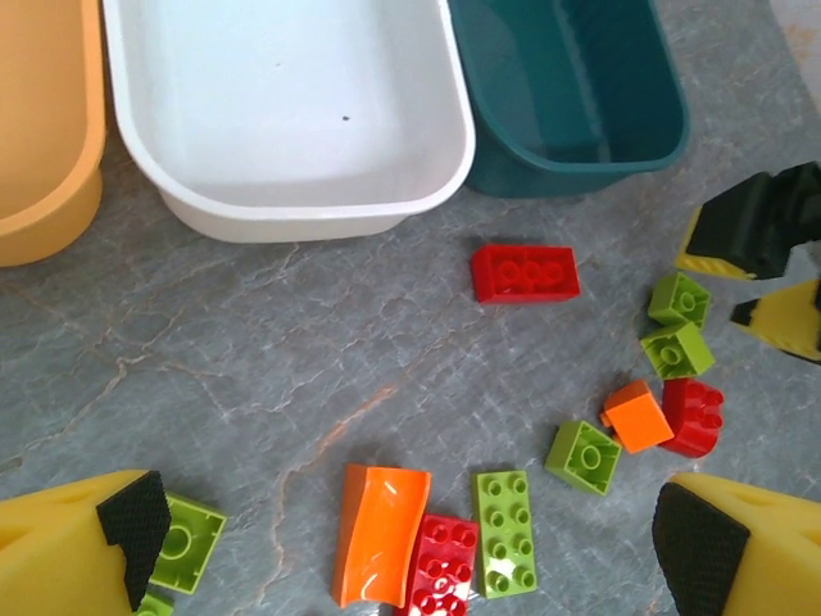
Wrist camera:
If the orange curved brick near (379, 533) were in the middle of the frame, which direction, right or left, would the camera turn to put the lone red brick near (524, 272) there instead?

right

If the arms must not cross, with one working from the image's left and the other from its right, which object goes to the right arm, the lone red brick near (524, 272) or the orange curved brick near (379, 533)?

the lone red brick

